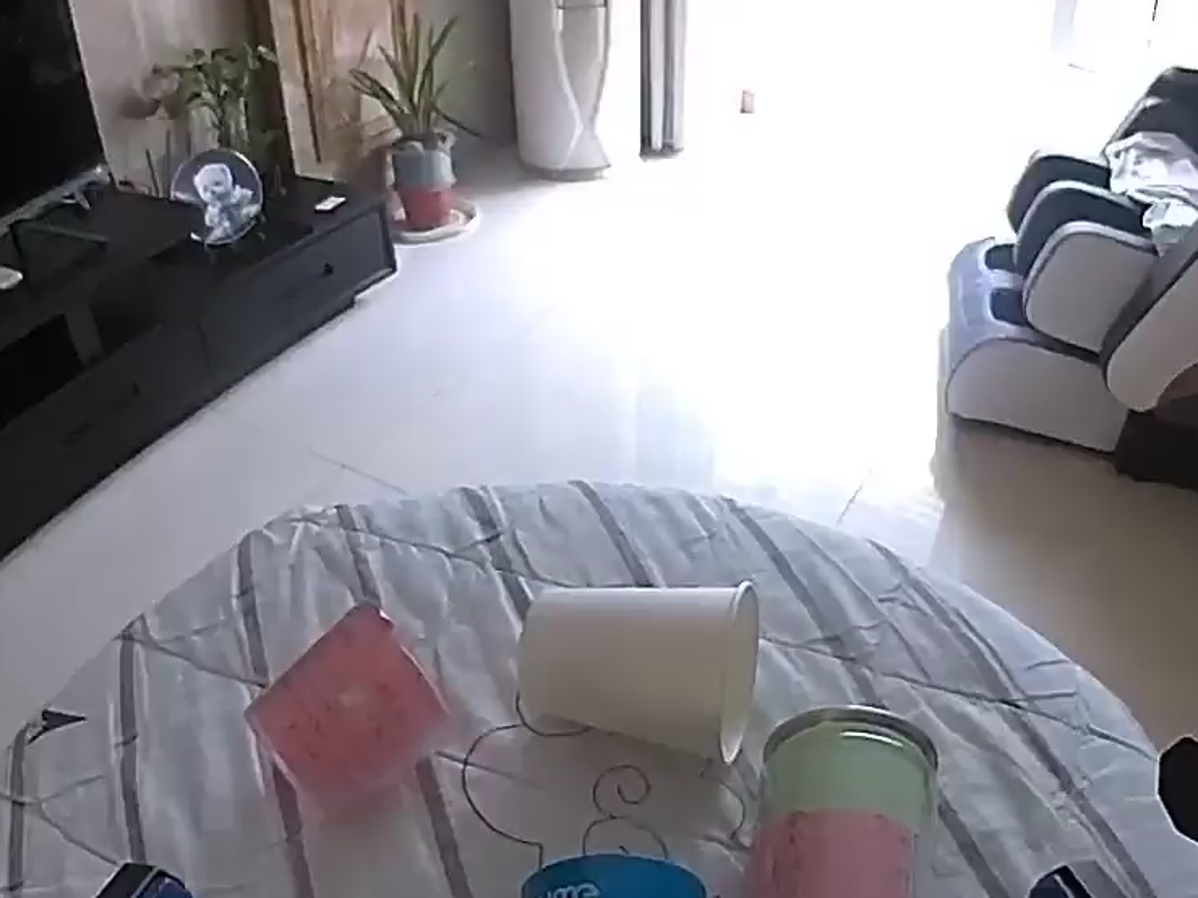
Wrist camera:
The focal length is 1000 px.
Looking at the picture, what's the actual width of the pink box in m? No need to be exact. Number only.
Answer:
0.07
